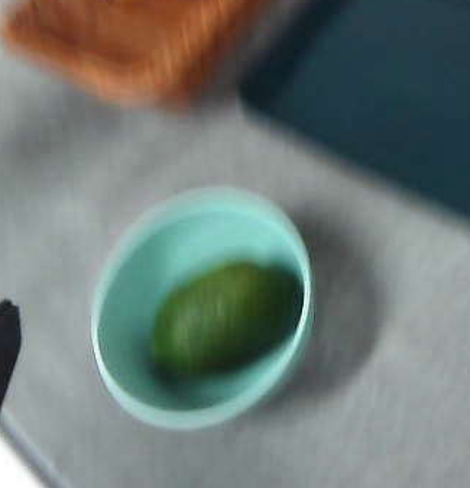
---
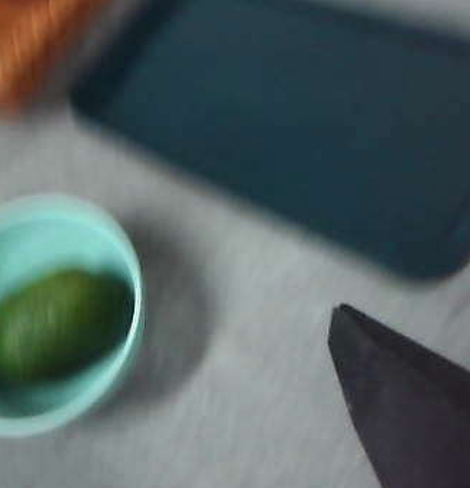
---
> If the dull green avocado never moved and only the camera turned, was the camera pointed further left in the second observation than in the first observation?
No
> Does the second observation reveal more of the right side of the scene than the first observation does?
Yes
